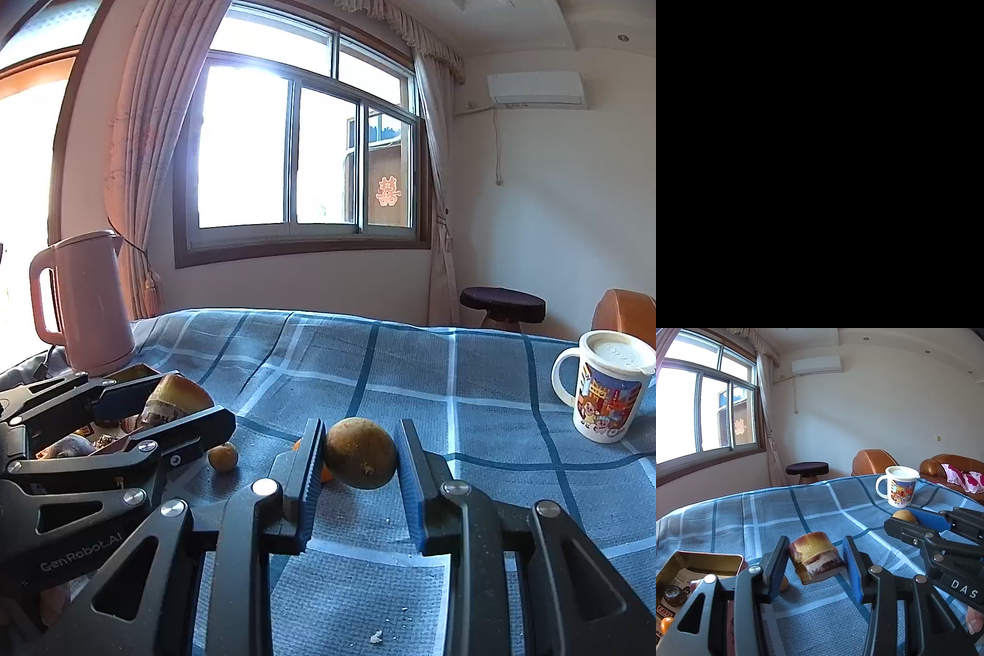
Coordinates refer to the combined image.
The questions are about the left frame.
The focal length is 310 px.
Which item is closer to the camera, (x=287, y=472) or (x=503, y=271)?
(x=287, y=472)

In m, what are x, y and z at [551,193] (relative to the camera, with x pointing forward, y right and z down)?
(1.652, 1.571, -1.015)

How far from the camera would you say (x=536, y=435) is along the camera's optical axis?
241 millimetres

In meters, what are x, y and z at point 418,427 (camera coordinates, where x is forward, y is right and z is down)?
(0.277, 0.086, 0.095)

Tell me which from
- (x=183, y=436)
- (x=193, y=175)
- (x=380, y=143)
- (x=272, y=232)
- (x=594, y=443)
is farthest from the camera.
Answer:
(x=380, y=143)

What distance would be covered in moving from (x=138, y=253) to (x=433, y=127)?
203.8 centimetres

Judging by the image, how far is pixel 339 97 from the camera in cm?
149.9

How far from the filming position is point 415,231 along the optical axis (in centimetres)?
215.5

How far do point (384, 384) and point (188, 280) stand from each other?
1083 mm

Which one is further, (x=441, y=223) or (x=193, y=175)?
(x=441, y=223)

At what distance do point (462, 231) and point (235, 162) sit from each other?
1.837 metres

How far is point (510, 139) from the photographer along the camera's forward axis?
1753 mm

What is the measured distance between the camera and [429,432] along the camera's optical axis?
267 mm

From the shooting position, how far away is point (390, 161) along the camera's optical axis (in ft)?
6.419

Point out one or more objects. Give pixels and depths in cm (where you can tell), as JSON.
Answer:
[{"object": "small orange fruit", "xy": [222, 457], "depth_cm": 22.3}, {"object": "white cartoon mug", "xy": [606, 387], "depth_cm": 19.4}, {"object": "round brown fruit", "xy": [360, 453], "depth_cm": 9.8}, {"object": "pink kettle", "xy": [83, 303]}]

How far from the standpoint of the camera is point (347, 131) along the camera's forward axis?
1.639 m

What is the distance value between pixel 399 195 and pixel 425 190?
0.692 feet

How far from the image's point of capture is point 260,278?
1.397 metres
